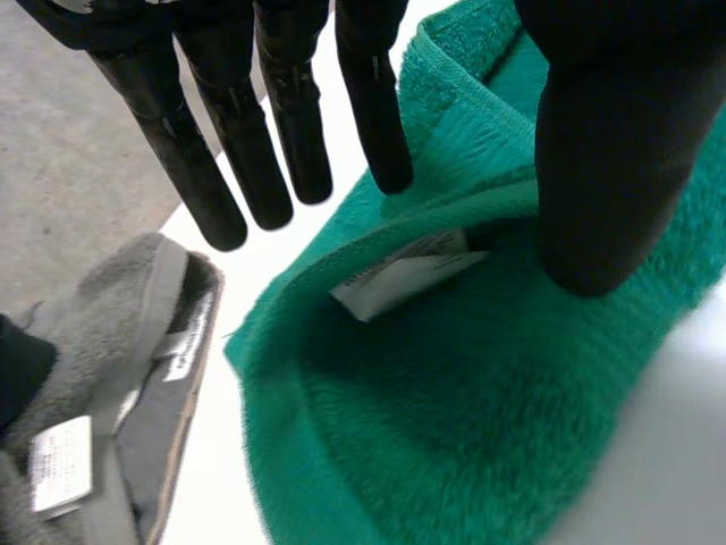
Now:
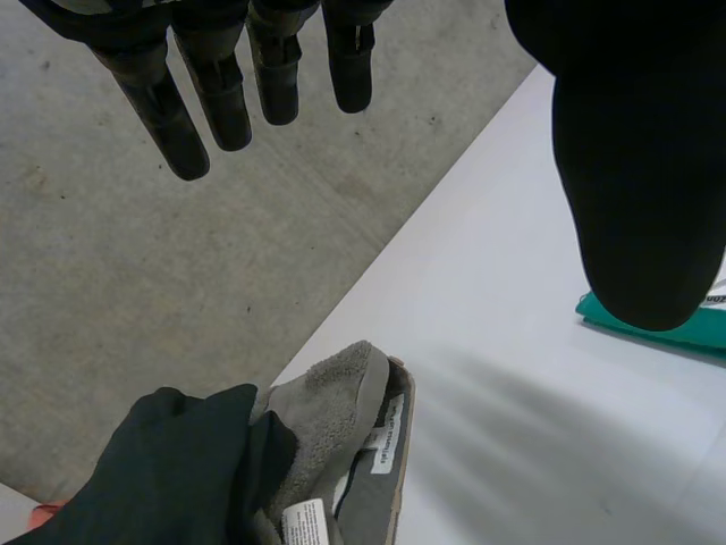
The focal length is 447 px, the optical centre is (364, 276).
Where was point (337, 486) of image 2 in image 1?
[125, 402]
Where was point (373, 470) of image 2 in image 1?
[168, 377]
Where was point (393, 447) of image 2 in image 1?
[193, 350]
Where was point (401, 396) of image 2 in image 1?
[208, 295]
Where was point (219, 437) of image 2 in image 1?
out of view
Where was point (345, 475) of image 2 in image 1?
[136, 388]
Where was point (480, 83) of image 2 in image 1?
out of view
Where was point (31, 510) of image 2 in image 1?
out of view
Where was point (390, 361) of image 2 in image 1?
[191, 255]
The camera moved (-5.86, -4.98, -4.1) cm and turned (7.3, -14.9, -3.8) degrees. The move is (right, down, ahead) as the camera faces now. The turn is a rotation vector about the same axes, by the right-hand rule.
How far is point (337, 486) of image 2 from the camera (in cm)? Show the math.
Same point in image 1: (125, 402)
Lens distortion: small
With the camera's turn undone = (125, 402) rotated by (-7.3, 14.9, 3.8) degrees = (244, 438)
Parallax in x = 244 − 337 = -93 px
Pixels from centre = 244 − 364 = -120 px
Depth = (focal length × move right − pixels from centre × move ahead) / parallax = (447 × (-5.86) − (-120) × (-4.1)) / (-93) = (-2619.42 − 492) / (-93) = -3111.42 / (-93) = 33.5 cm
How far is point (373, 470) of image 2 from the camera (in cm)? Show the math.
Same point in image 1: (168, 377)
Lens distortion: small
With the camera's turn undone = (168, 377) rotated by (-7.3, 14.9, 3.8) degrees = (283, 420)
Parallax in x = 283 − 373 = -90 px
Pixels from centre = 283 − 364 = -81 px
Depth = (focal length × move right − pixels from centre × move ahead) / parallax = (447 × (-5.86) − (-81) × (-4.1)) / (-90) = (-2619.42 − 332.1) / (-90) = -2951.52 / (-90) = 32.8 cm
